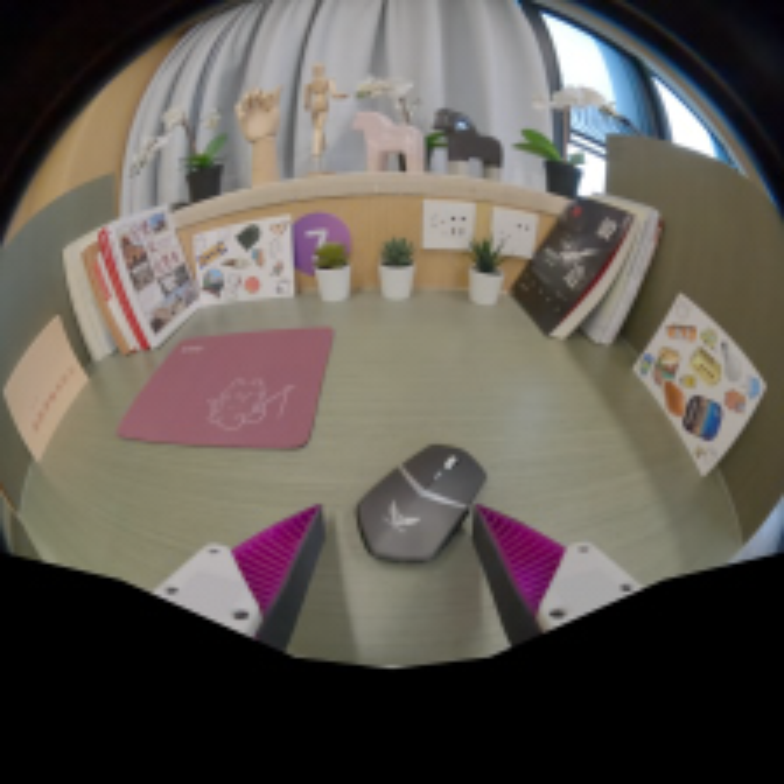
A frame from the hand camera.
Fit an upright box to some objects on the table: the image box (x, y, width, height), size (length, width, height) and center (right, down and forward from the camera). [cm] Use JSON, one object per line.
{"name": "black computer mouse", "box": [357, 444, 129, 120], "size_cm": [9.1, 5.8, 3.5], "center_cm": [1.9, 7.7, 19.4]}

